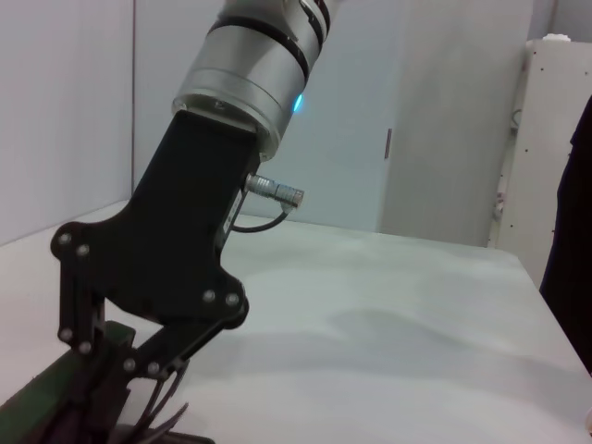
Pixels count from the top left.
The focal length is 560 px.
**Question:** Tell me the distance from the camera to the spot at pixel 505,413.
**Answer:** Relative to the camera, the spot at pixel 505,413 sits at a depth of 38.9 cm.

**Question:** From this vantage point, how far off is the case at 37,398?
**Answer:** The camera's distance to the case at 37,398 comes out to 22.7 cm.

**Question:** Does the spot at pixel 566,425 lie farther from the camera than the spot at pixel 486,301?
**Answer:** no

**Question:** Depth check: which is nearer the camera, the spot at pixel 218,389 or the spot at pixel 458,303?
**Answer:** Between the spot at pixel 218,389 and the spot at pixel 458,303, the one closer to the camera is the spot at pixel 218,389.

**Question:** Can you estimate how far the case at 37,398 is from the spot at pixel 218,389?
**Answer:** A string stretched from the spot at pixel 218,389 to the case at 37,398 would measure 17.4 cm.

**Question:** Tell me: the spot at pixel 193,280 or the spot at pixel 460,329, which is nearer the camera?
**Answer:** The spot at pixel 193,280 and the spot at pixel 460,329 differ in depth, and the closer of them is the spot at pixel 193,280.

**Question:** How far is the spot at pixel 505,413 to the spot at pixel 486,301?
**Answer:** The distance of the spot at pixel 505,413 from the spot at pixel 486,301 is about 21.4 cm.

